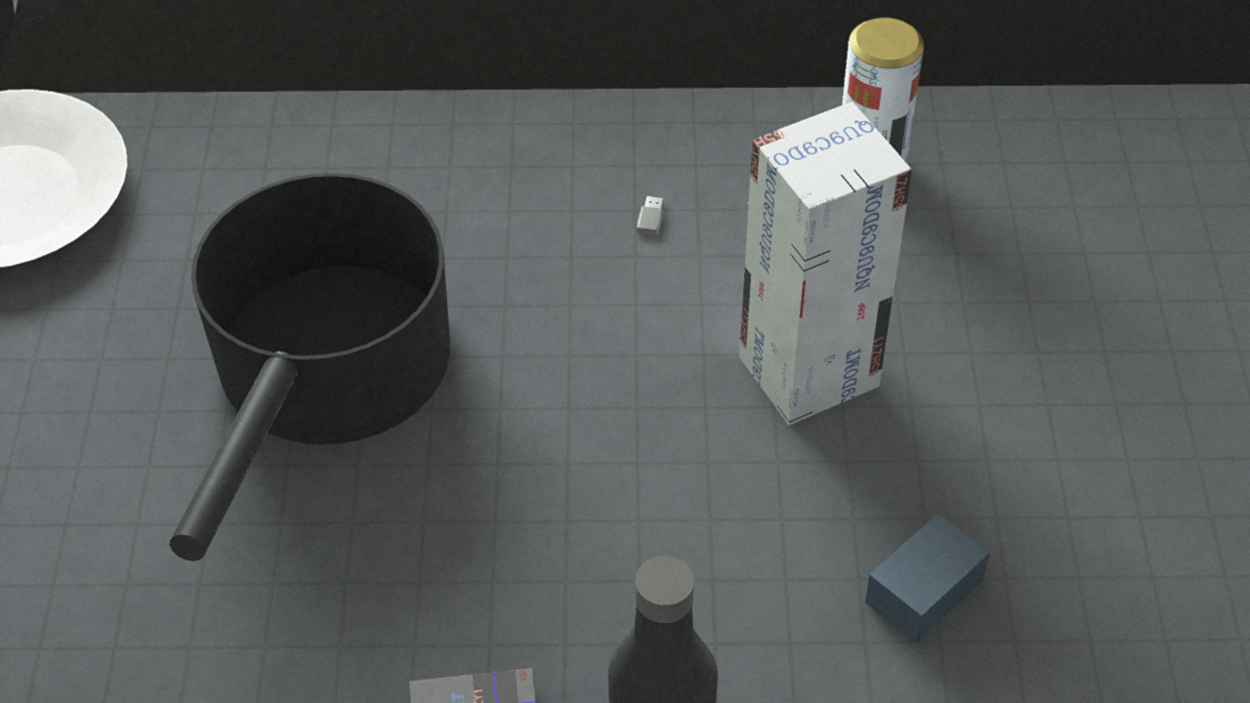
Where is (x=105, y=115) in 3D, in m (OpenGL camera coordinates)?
(-0.411, 0.187, -1.559)

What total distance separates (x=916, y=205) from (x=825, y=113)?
26.7cm

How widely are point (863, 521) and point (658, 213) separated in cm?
30.7

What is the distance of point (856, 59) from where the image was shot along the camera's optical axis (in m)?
1.407

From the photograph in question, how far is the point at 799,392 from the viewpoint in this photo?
1333 millimetres

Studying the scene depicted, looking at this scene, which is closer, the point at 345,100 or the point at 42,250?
the point at 42,250

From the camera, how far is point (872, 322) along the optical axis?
1.315m

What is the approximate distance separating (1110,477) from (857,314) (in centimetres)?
20.7

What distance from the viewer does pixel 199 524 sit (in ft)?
3.800

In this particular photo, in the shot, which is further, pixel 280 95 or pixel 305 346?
pixel 280 95

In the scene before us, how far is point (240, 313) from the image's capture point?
142.0 cm

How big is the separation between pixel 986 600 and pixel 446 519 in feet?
1.172

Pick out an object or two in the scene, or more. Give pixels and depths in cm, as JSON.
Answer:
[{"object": "plug", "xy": [650, 217], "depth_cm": 147.4}, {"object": "can", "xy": [885, 77], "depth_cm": 140.5}]

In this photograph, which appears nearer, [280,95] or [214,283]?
[214,283]

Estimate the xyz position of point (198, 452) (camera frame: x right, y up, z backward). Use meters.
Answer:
(-0.291, -0.069, -1.345)

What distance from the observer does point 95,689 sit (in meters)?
1.227

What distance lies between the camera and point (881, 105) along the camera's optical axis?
1426mm

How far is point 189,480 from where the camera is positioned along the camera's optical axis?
4.363 ft
